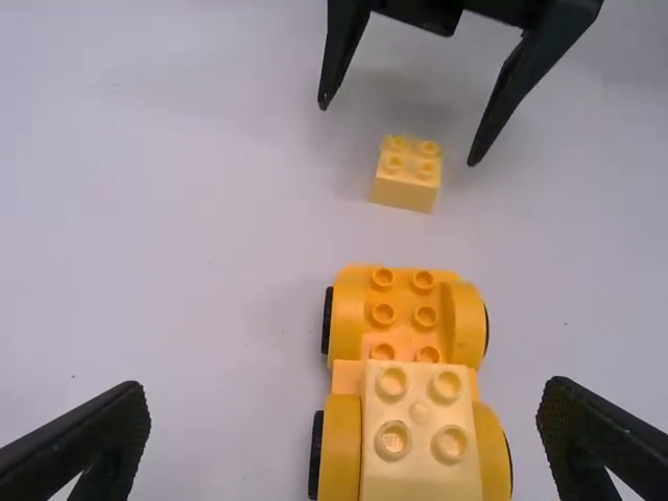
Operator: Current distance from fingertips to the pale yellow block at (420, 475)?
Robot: approx. 4 centimetres
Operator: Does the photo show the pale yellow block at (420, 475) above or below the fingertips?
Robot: below
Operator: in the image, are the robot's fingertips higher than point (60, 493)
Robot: yes
